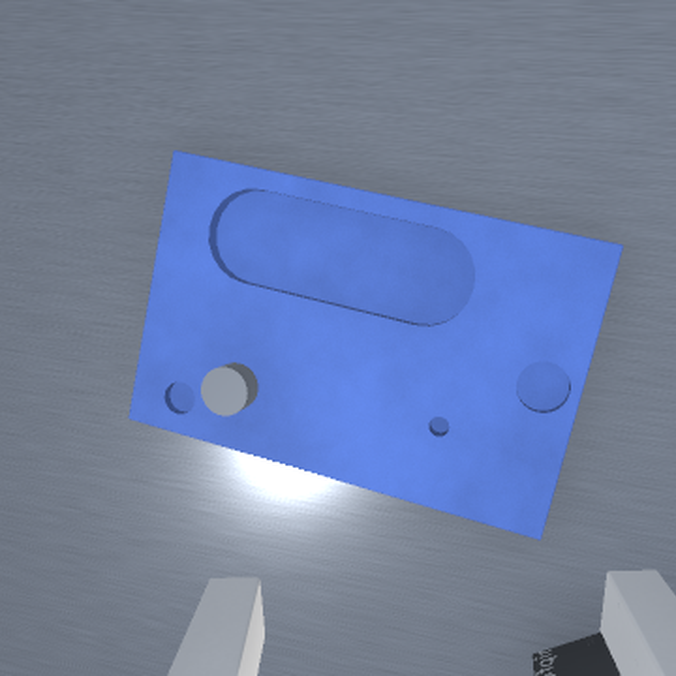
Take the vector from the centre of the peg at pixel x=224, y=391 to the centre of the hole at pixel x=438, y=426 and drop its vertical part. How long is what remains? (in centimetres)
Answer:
10.1
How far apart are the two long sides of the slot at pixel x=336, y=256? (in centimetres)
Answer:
4.5
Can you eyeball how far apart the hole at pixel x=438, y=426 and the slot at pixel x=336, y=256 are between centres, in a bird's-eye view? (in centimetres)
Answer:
9.2
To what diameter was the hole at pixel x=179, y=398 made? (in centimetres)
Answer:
1.7
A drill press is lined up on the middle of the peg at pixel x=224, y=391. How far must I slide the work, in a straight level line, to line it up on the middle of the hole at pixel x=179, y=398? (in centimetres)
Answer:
3.1
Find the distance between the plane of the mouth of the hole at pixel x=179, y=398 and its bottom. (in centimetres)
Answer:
0.5
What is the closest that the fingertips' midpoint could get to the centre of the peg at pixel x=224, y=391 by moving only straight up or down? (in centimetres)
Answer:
11.5
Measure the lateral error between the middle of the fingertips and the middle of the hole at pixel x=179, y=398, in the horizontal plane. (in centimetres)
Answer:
14.5
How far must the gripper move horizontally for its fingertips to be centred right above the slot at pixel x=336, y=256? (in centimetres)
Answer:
9.1
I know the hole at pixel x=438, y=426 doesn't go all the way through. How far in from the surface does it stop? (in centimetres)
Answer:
0.8
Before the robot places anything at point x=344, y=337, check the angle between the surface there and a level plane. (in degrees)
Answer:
0
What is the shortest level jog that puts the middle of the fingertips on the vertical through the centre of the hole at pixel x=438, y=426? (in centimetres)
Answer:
2.0
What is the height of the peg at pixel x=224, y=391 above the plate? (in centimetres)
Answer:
1.4
